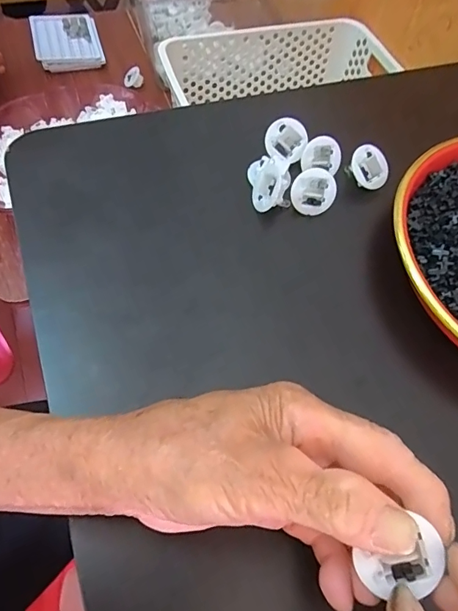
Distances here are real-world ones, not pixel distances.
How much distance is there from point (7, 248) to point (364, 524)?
527 mm

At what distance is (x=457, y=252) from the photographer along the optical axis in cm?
28.9

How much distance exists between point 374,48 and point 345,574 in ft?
2.27

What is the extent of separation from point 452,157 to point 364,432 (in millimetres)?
253

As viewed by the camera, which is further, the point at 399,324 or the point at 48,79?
the point at 48,79

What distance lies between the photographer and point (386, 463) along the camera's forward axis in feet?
0.58

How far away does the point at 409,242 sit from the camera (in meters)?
0.28

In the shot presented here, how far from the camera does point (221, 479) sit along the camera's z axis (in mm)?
157

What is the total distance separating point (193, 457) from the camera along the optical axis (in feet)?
0.53

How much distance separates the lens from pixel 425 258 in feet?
0.96

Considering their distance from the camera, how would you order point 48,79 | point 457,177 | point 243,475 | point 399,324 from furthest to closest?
point 48,79
point 399,324
point 457,177
point 243,475

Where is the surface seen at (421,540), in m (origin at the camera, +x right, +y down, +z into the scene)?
(0.072, 0.088, 0.166)

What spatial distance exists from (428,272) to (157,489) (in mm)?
219

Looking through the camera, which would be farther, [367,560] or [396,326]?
[396,326]

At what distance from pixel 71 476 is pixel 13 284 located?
40.0 cm

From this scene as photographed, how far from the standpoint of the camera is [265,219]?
33.4 centimetres

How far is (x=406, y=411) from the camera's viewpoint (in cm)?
36.1

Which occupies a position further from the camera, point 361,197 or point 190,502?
point 361,197

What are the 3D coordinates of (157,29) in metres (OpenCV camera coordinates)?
(-0.125, -0.482, 0.779)

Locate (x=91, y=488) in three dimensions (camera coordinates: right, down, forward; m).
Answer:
(-0.054, 0.072, 0.174)

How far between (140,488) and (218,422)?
0.04 metres

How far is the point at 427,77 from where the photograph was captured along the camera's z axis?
0.44m

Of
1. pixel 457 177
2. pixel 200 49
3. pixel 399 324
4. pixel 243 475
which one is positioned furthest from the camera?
pixel 200 49
